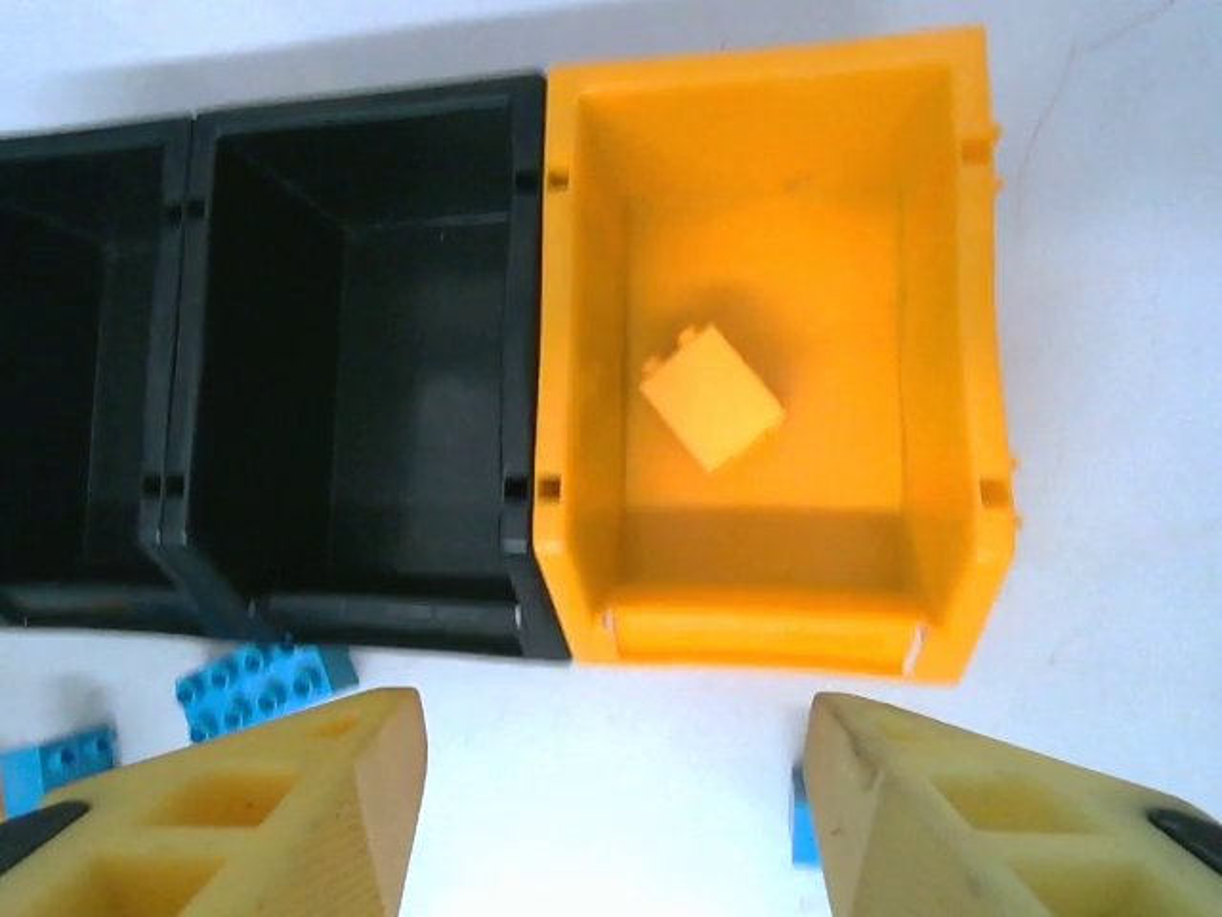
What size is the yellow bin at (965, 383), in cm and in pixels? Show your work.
Real size ~ 18.1 cm
Edges: (750, 54), (781, 670)
Apparent size = sqrt((781 - 750)**2 + (670 - 54)**2) = 617 px
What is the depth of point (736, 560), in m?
0.268
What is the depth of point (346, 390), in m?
0.306
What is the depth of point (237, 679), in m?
0.287
